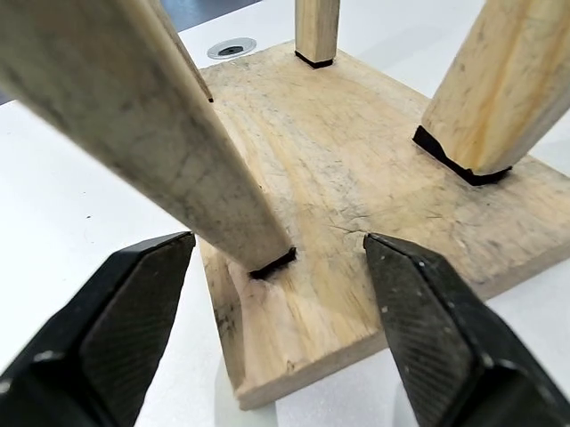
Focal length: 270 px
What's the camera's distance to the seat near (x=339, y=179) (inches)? 4.9
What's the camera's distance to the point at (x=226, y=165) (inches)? 2.5
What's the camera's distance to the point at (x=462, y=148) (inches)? 4.6
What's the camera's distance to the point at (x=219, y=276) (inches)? 4.0
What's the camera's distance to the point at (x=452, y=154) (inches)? 4.6
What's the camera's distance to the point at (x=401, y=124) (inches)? 5.7
